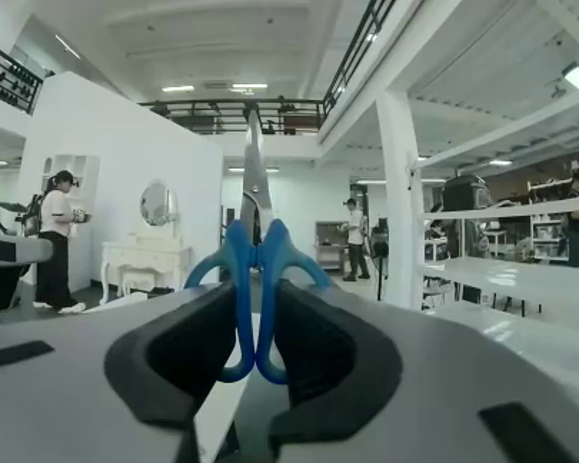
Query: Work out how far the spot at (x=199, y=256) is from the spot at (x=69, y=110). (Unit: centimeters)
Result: 334 centimeters
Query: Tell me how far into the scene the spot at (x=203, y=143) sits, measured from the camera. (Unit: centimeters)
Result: 253 centimeters
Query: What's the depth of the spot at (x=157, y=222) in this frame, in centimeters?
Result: 247 centimeters
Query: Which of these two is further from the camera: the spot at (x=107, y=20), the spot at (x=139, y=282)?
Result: the spot at (x=107, y=20)
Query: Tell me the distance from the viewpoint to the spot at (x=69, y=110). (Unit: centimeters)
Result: 208 centimeters
